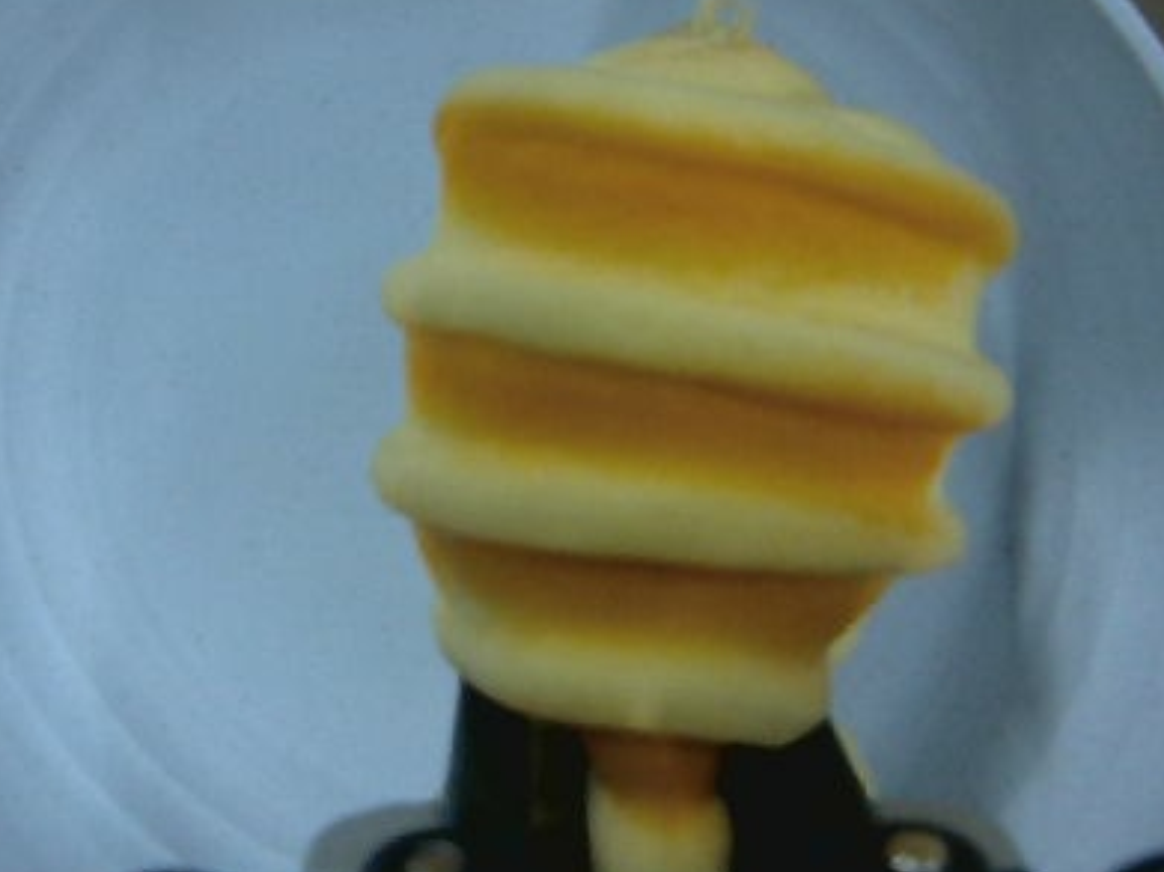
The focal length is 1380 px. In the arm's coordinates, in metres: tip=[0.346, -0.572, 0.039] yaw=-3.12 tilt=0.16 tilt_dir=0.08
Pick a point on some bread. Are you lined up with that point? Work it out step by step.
Bread: at (686, 397)
Going straight down, the gripper lands at: (635, 754)
Gap right in the picture ≈ 0.008 m
Gap up in the picture ≈ 0.050 m
Picture right, in the arm's axes = (cos(yaw), sin(yaw)) = (cos(-3.12), sin(-3.12)) = (-1.000, -0.022)
Picture up, in the arm's axes = (-sin(yaw), cos(yaw)) = (0.022, -1.000)
Move = gap right × picture right + gap up × picture up = 0.008 × (-1.000, -0.022) + 0.050 × (0.022, -1.000) = (-0.007, -0.050) m
Target = tip + move = (0.346, -0.572) + (-0.007, -0.050) = (0.339, -0.622) m
Length of the move = √((-0.007)² + (-0.050)²) = 0.050 m
Lined up (within 0.02 m)? 0.050 ≥ 0.02, so no
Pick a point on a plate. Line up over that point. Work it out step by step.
Plate: at (81, 340)
Going straight down, the gripper lands at: (635, 754)
Gap right in the picture ≈ -0.083 m
Gap up in the picture ≈ 0.043 m
Picture right, in the arm's axes = (cos(yaw), sin(yaw)) = (cos(-3.12), sin(-3.12)) = (-1.000, -0.022)
Picture up, in the arm's axes = (-sin(yaw), cos(yaw)) = (0.022, -1.000)
Move = gap right × picture right + gap up × picture up = -0.083 × (-1.000, -0.022) + 0.043 × (0.022, -1.000) = (0.084, -0.041) m
Target = tip + move = (0.346, -0.572) + (0.084, -0.041) = (0.430, -0.613) m
Length of the move = √(0.084² + (-0.041)²) = 0.093 m
Lined up before the move (within 0.02 m)? 0.093 ≥ 0.02, so no
